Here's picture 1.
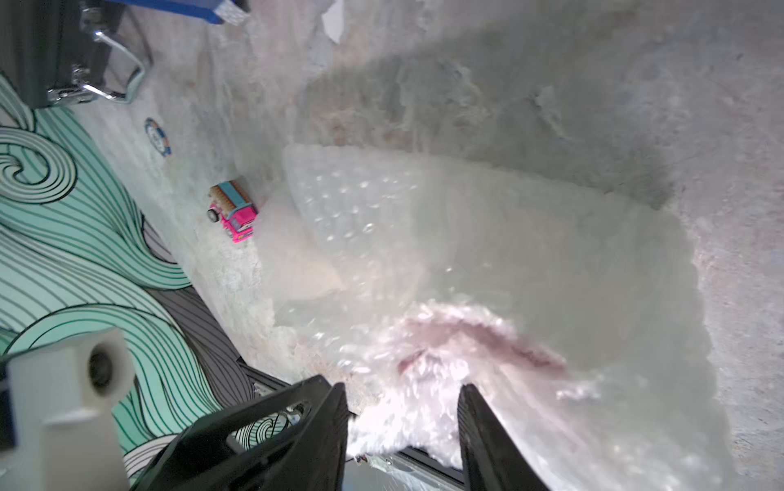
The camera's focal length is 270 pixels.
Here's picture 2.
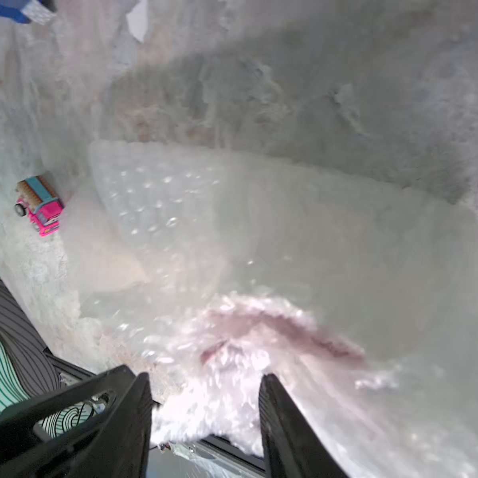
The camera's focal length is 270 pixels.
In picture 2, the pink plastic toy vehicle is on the left.
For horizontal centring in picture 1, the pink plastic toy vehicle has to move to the right.
